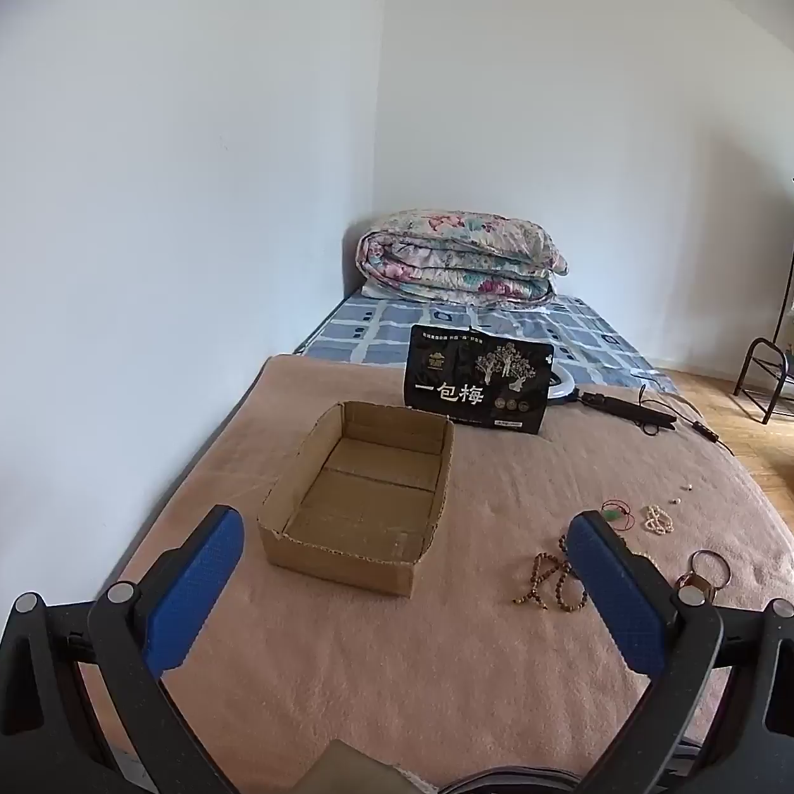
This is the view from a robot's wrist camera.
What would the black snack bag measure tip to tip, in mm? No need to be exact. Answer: 230 mm
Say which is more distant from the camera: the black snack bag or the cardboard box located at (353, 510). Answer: the black snack bag
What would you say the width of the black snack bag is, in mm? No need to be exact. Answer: 147 mm
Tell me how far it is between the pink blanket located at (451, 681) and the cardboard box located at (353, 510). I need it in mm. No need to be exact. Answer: 230 mm
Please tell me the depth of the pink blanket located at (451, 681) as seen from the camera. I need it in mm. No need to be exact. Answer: 271 mm
